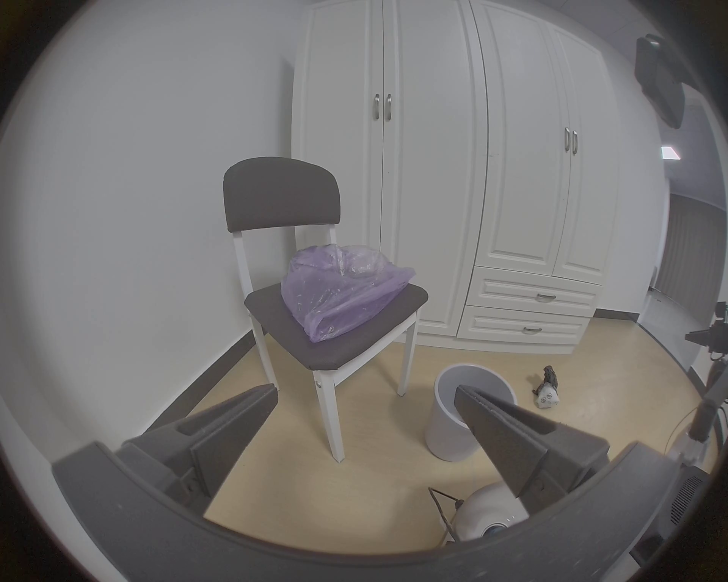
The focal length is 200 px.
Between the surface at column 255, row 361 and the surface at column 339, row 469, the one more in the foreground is the surface at column 339, row 469.
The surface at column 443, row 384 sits 0.518 metres from the camera.
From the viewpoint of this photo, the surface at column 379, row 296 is 0.375 metres away.
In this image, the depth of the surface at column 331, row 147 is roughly 0.681 metres.
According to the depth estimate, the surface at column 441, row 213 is 0.700 metres from the camera.
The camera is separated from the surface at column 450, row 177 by 0.637 metres.
